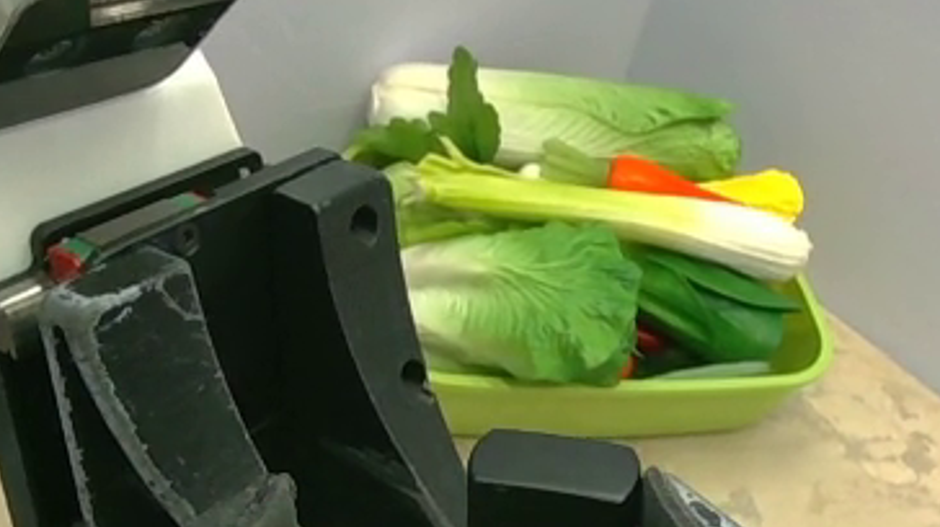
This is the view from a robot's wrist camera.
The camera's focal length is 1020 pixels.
Is the small black T-shaped fitting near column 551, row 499 sitting left or right of the fingertips?
Right

